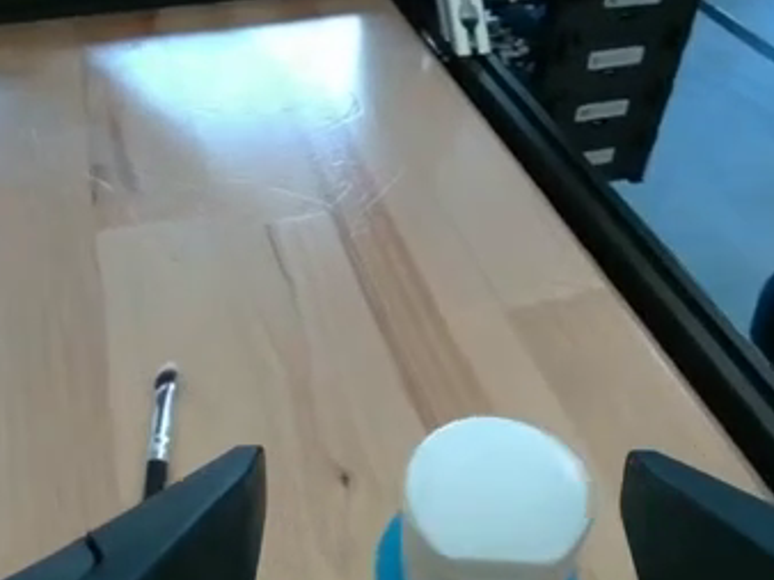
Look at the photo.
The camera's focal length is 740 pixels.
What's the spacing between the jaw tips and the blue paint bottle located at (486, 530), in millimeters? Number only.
12

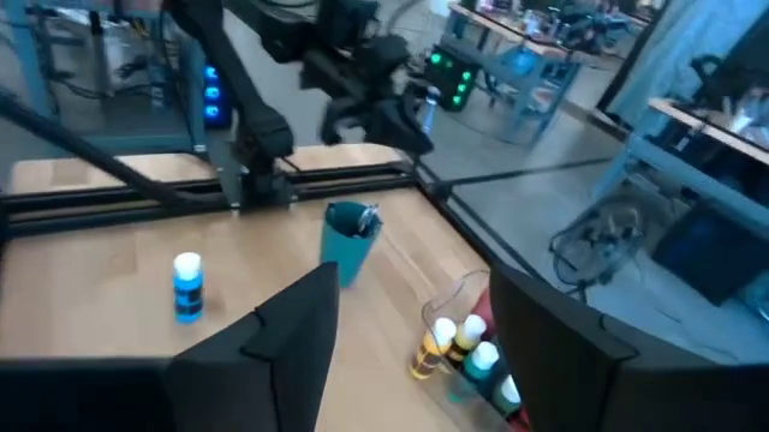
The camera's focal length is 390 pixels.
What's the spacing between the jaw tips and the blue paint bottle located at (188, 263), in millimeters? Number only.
427

